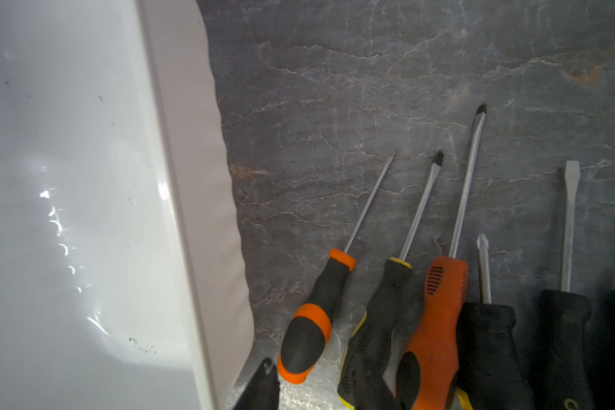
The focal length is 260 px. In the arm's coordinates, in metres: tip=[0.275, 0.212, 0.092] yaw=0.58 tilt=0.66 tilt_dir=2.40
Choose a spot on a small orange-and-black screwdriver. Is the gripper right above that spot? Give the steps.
Small orange-and-black screwdriver: at (317, 315)
Spot straight below the gripper: (337, 331)
Offset right in the image ≈ -0.009 m
Offset up in the image ≈ 0.012 m
Image right, in the arm's axes = (cos(yaw), sin(yaw)) = (cos(0.58), sin(0.58)) = (0.836, 0.548)
Image up, in the arm's axes = (-sin(yaw), cos(yaw)) = (-0.548, 0.836)
Move = offset right × image right + offset up × image up = -0.009 × (0.836, 0.548) + 0.012 × (-0.548, 0.836) = (-0.014, 0.005) m
Goal = tip + move = (0.275, 0.212) + (-0.014, 0.005) = (0.261, 0.217) m
Length of the move = √((-0.014)² + 0.005²) = 0.015 m
Lined up (within 0.02 m)? 0.015 < 0.02, so yes
